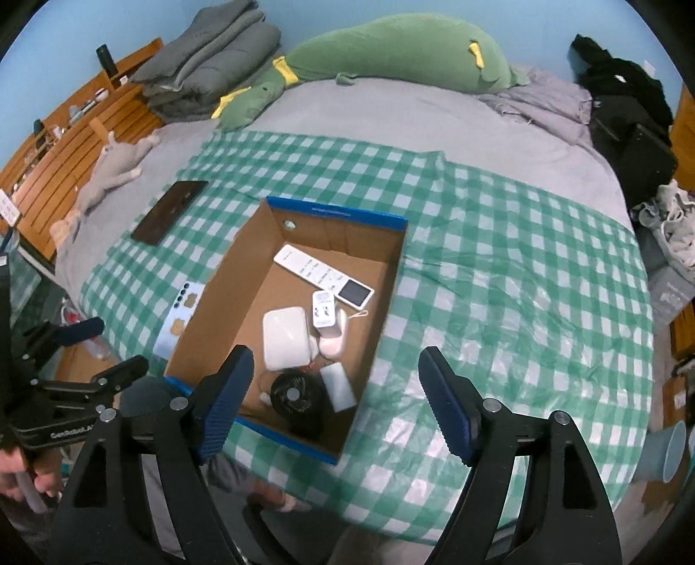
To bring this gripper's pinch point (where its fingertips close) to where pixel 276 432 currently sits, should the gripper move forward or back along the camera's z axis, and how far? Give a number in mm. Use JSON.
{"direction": "forward", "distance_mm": 112}

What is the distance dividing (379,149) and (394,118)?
170mm

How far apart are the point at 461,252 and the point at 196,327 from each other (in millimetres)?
424

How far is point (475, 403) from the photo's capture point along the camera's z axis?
7.6cm

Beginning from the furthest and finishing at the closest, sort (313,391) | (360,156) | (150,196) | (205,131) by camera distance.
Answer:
(205,131)
(150,196)
(360,156)
(313,391)

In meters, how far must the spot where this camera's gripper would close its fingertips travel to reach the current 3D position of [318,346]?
0.242

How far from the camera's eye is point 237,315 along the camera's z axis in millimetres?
399

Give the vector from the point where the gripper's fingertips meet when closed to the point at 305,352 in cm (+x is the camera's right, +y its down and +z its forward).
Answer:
(-4.0, 5.2, 20.3)

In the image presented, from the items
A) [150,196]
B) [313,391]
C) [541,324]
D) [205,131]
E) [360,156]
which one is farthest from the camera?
[205,131]

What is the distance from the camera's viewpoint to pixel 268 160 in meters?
0.638

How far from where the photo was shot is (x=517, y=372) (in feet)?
1.005

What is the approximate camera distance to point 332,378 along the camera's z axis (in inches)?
12.18

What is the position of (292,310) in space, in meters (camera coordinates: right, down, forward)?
(-0.059, 0.039, 0.365)

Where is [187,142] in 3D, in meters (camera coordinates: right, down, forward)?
(-0.577, -0.543, 0.826)

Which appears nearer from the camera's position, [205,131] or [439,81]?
[439,81]

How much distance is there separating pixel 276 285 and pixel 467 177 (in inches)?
18.00

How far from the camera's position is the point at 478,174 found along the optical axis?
510mm

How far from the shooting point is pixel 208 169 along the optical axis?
693mm

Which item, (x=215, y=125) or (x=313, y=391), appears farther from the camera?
(x=215, y=125)

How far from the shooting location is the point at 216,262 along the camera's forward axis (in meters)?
0.492

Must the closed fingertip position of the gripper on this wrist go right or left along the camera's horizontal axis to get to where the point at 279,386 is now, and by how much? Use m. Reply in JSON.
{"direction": "left", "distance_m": 0.067}

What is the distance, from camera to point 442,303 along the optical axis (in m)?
0.388

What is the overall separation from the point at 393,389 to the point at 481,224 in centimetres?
33.5

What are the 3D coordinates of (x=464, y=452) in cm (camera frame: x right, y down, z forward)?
(4.0, 5.4, 6.5)

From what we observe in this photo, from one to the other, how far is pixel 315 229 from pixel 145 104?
127.4 cm

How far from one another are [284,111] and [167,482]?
3.193 ft

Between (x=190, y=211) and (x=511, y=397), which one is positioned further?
(x=190, y=211)
